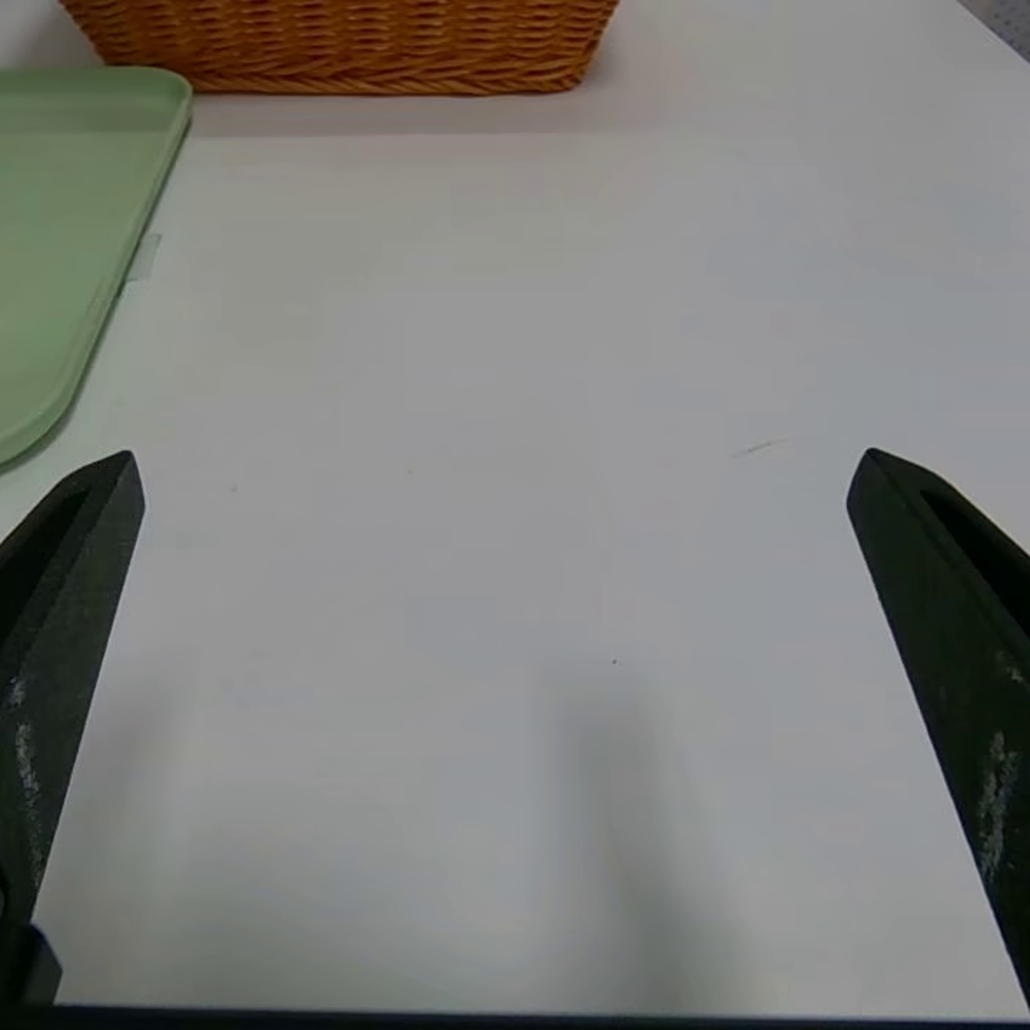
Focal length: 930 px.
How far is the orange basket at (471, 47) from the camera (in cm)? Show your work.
Real size ≈ 23.2 cm
Opposite edges: (95, 47), (595, 47)
Size in the image = 595 - 95 = 500 px
Depth = focal length * real size / size in the image = 930 * 23.2 / 500 = 43.2 cm
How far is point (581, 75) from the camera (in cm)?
43.3
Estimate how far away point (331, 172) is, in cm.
38.9
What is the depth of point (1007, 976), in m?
0.16
